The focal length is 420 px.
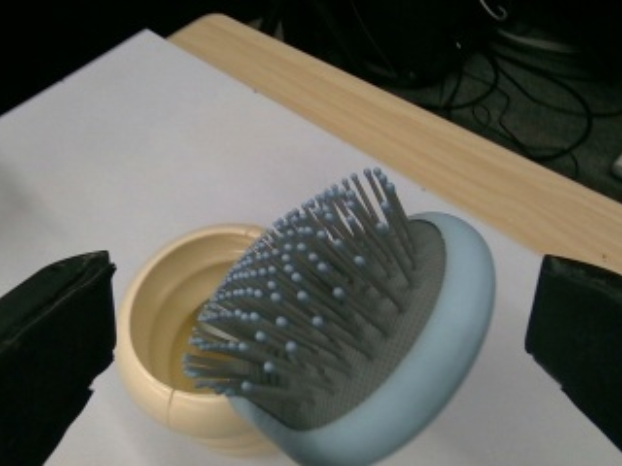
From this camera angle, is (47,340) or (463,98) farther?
(463,98)

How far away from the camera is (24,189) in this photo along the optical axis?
1.221ft

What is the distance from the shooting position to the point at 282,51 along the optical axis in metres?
0.496

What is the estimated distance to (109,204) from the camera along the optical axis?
353mm

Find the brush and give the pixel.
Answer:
(352, 311)

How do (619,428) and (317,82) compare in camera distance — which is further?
(317,82)

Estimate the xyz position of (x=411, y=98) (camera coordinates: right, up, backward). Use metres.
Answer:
(0.331, 0.451, -1.438)

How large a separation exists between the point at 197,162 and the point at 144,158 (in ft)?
0.175

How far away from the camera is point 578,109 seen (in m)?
1.346

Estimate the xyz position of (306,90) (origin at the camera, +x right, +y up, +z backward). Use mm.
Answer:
(-6, 152, -452)

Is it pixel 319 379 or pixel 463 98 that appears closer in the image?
pixel 319 379

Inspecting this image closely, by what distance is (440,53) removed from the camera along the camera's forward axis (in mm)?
1360

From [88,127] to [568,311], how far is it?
449mm

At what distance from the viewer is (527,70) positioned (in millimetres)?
1465

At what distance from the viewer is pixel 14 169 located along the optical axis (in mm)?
387

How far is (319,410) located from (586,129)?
4.868ft

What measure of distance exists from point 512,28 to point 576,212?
1524mm

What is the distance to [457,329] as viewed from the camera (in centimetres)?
9.1

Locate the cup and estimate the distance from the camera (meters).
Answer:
(158, 321), 0.206 meters
